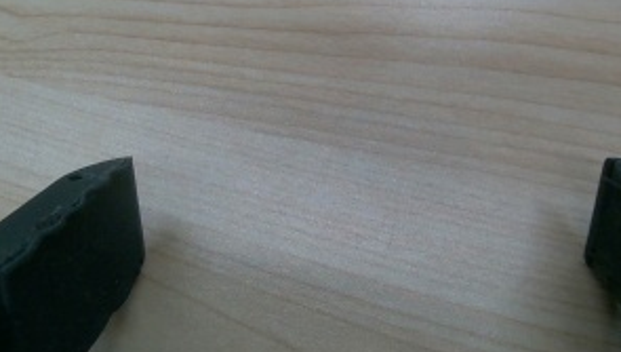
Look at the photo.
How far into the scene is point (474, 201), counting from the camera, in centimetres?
10.1 cm
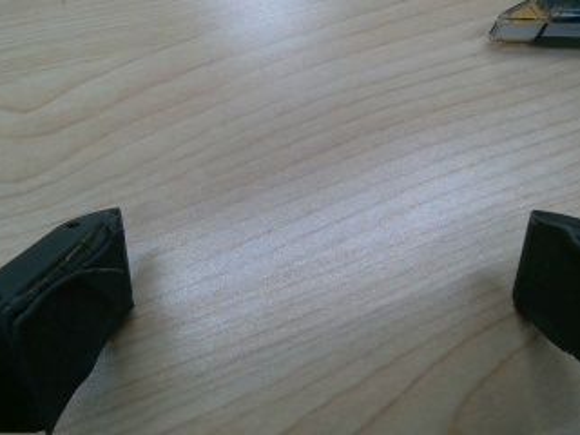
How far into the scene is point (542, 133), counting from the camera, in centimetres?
11.7 cm
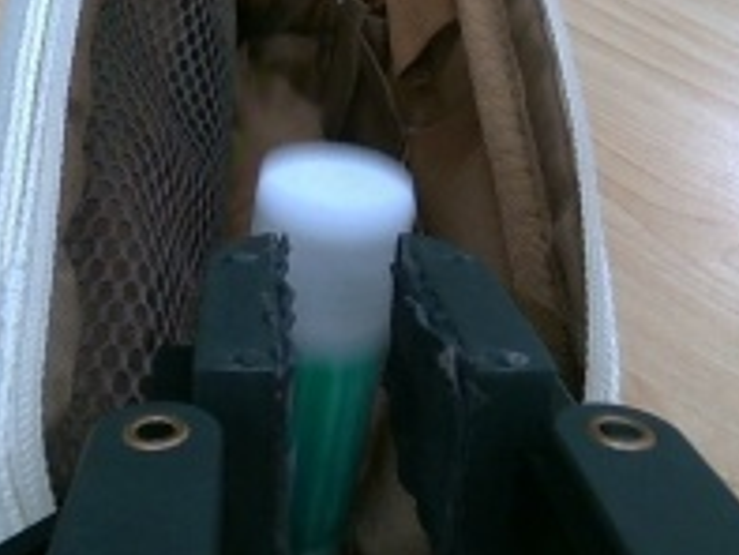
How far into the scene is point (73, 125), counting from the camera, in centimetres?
10.5 cm
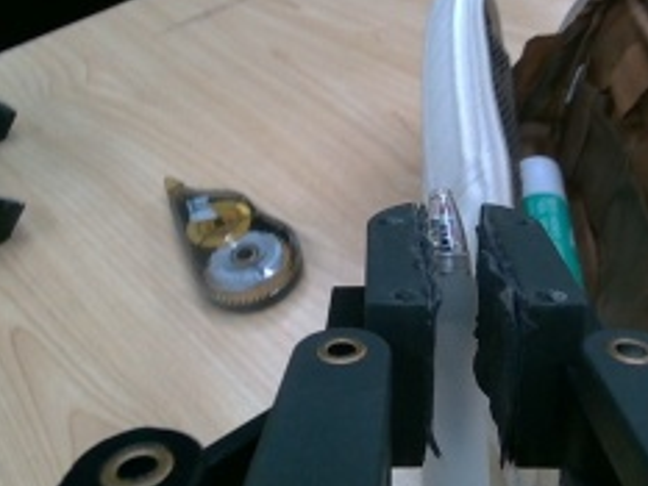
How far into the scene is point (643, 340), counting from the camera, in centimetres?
6.9 cm
